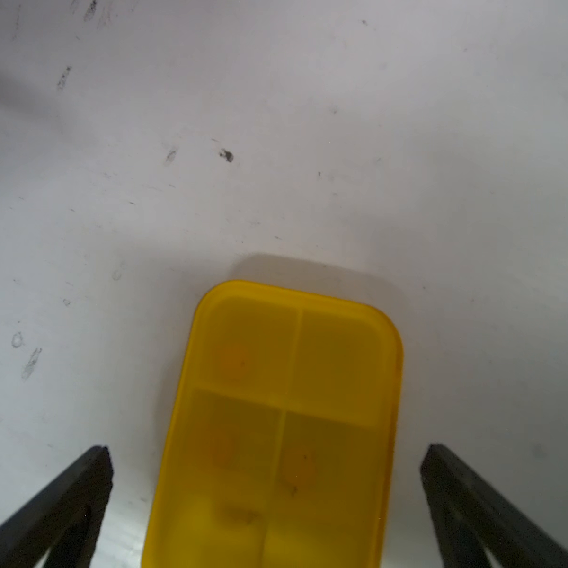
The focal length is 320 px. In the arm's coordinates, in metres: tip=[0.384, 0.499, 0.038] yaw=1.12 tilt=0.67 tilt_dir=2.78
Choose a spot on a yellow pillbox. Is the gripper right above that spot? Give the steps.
Yellow pillbox: pixel (293, 375)
Spot straight below the gripper: (270, 457)
Offset right in the image ≈ 0.007 m
Offset up in the image ≈ 0.024 m
Image right, in the arm's axes = (cos(yaw), sin(yaw)) = (cos(1.12), sin(1.12)) = (0.436, 0.900)
Image up, in the arm's axes = (-sin(yaw), cos(yaw)) = (-0.900, 0.436)
Move = offset right × image right + offset up × image up = 0.007 × (0.436, 0.900) + 0.024 × (-0.900, 0.436) = (-0.019, 0.017) m
New position = tip + move = (0.384, 0.499) + (-0.019, 0.017) = (0.365, 0.516) m
Distance to move = √((-0.019)² + 0.017²) = 0.025 m
Lined up (within 0.02 m)? 0.025 ≥ 0.02, so no
